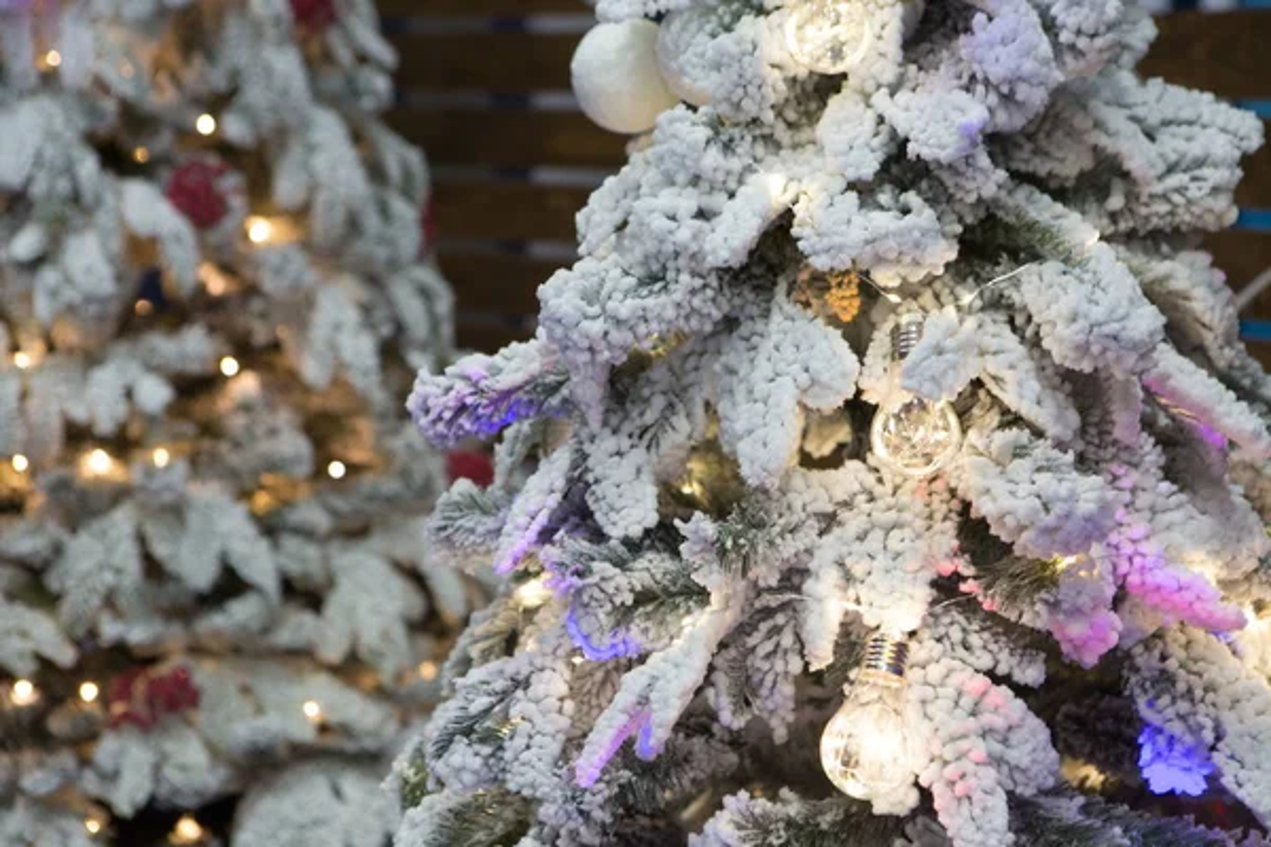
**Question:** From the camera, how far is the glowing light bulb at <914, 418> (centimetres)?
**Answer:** Depth: 123.9 centimetres.

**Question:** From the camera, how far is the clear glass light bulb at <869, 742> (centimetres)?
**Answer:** Depth: 121.2 centimetres.

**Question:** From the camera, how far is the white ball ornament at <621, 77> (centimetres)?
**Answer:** Depth: 135.4 centimetres.

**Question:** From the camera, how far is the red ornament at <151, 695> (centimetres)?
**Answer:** Depth: 200.9 centimetres.

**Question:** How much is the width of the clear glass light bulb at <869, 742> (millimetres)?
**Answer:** Around 50 millimetres across.

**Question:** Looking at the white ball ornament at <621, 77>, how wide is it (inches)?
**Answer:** My estimate is 2.7 inches.

